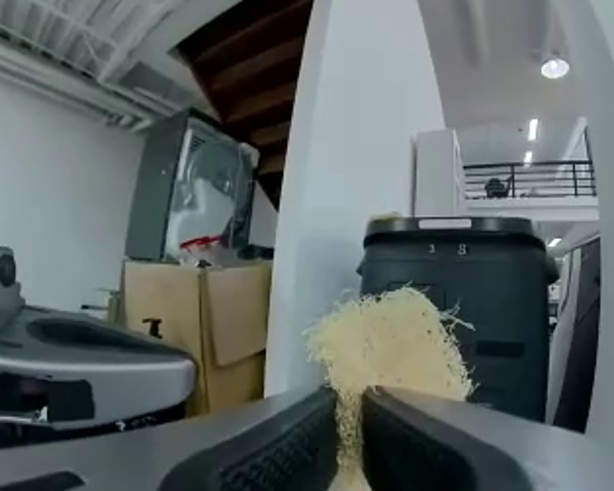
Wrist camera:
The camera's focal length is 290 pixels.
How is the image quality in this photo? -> Slightly soft, with wide-angle distortion
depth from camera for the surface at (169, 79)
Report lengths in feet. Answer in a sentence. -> The surface at (169, 79) sits about 8.1 ft away.
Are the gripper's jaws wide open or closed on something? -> The jaws are closed on a pale yellow, fibrous object.
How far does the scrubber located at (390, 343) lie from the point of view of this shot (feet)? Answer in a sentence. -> It's about 0.4 ft away.
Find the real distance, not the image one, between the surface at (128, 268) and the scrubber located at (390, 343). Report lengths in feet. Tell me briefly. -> Looks like 4.1 ft.
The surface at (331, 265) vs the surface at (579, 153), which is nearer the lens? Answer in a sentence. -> The surface at (331, 265) sits closer.
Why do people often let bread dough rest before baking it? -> So that it can rise
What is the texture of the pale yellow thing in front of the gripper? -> It looks rough and fibrous, with loose strands sticking out around its edges.
